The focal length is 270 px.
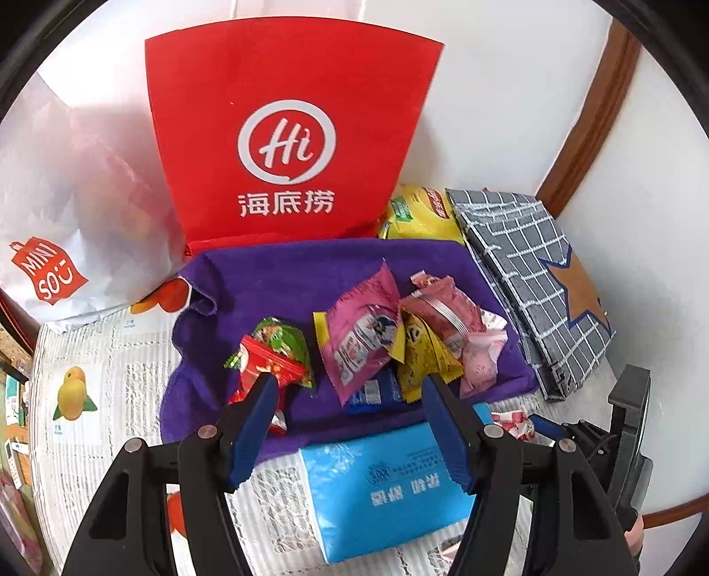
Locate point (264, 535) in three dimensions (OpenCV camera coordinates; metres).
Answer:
(-0.070, 0.187, 0.157)

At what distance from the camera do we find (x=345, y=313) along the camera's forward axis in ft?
0.73

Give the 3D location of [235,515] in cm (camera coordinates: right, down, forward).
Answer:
(-9.5, 17.3, 16.2)

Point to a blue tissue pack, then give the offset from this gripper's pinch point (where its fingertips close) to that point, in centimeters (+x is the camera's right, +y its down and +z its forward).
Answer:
(381, 487), offset (2.1, 8.2, 1.8)

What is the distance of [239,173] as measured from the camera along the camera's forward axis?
0.697 feet

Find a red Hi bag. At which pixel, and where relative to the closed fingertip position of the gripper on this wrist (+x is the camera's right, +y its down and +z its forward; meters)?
(283, 132), offset (-0.056, -0.183, 0.061)

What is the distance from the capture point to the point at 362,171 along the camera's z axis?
9.55 inches

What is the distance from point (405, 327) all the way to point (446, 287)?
84mm

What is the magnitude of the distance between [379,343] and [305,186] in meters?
0.16

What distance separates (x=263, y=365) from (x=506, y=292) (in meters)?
0.29

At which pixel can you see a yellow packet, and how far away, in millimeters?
(421, 212), 356 millimeters

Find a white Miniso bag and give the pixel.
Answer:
(53, 221)

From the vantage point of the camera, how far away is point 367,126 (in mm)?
202

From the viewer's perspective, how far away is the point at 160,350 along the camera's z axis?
233 millimetres

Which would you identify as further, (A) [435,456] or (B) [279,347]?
(B) [279,347]

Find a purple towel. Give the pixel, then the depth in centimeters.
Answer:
(283,274), 30.2 centimeters

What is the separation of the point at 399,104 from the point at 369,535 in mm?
329

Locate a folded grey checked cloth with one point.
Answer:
(531, 284)

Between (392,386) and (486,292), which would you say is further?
(486,292)

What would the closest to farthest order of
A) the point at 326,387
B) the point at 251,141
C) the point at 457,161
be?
the point at 251,141
the point at 326,387
the point at 457,161

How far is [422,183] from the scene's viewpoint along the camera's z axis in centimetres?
41.8

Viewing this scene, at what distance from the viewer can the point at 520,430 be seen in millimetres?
222

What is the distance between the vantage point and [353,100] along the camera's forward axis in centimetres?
17.8
